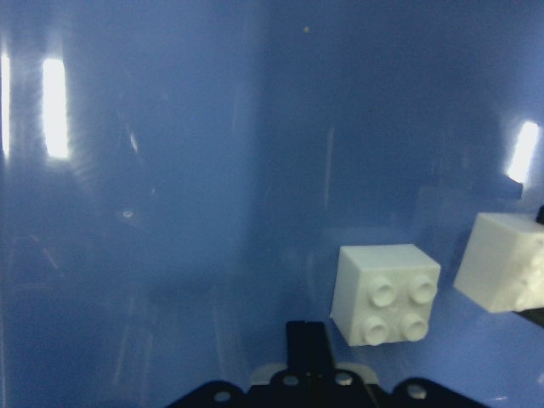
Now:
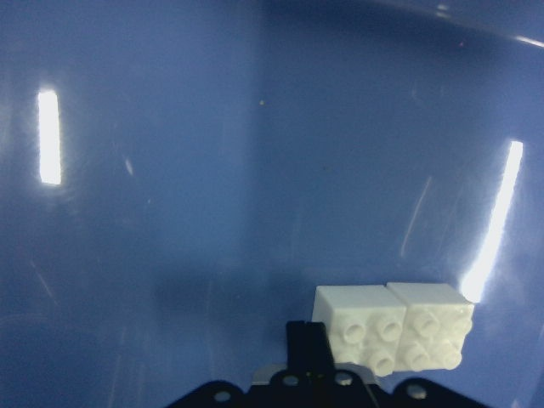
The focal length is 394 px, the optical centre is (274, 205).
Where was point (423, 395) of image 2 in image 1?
on the gripper
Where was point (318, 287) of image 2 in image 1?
[342, 248]
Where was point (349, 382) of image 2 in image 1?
on the gripper
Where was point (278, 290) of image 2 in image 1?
[298, 252]
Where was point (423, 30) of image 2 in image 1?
out of view
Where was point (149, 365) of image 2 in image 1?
[160, 335]
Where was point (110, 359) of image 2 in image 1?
[118, 330]
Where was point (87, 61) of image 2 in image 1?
out of view
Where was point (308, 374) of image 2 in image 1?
on the gripper
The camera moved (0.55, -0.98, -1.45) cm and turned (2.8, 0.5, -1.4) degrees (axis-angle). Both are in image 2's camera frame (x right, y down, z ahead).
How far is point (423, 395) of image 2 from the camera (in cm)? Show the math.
In image 1: it moves with the camera, so can't triangulate
Depth by eye ≈ 10.2 cm
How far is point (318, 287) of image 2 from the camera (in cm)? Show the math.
In image 1: (342, 248)
Lens distortion: small
Without the rotation = (342, 248) rotated by (-2.8, -0.5, 1.4) degrees = (338, 269)
Disparity in x = 338 - 318 = 20 px
Pixels from centre = 338 - 274 = 64 px
Depth = (focal length × move right - pixels from centre × move ahead) / disparity = (394 × 0.55 - 64 × (-1.45)) / 20 = (216.7 - (-92.8)) / 20 = 309.5 / 20 = 15.5 cm
